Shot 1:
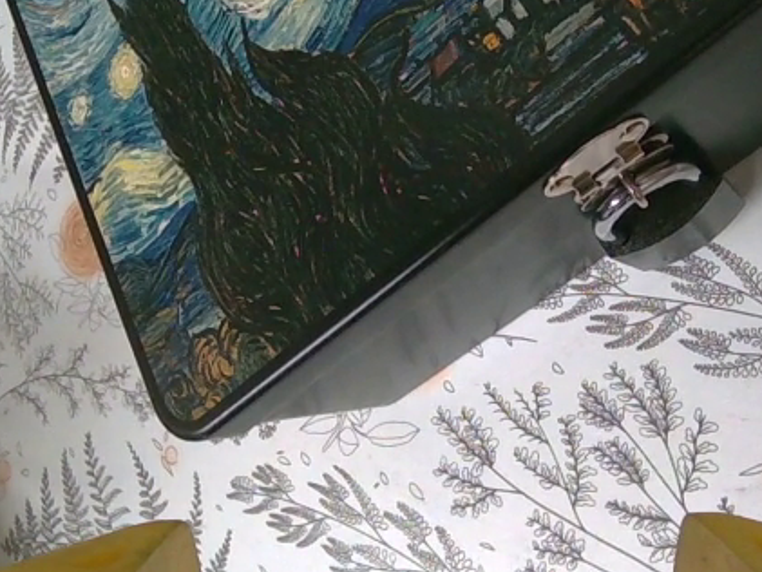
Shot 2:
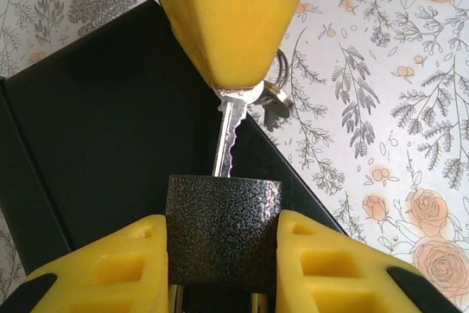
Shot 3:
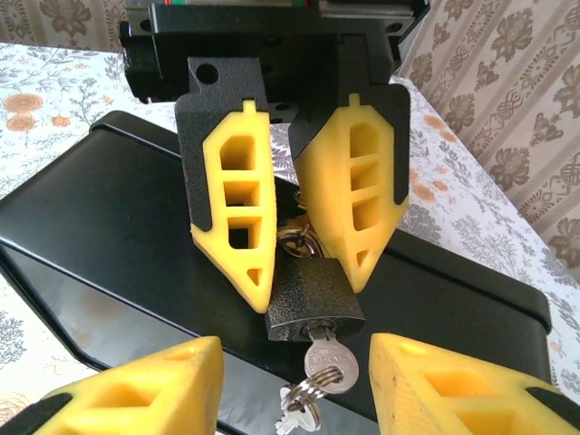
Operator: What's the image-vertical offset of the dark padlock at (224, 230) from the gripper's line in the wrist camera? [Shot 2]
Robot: Around 0.007 m up, I think.
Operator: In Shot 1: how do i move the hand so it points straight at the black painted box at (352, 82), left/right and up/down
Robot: Go 0.017 m to the left and 0.046 m up.
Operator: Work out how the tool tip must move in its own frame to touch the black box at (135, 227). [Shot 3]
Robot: The move is 0.064 m to the left, 0.008 m up and 0.058 m forward.
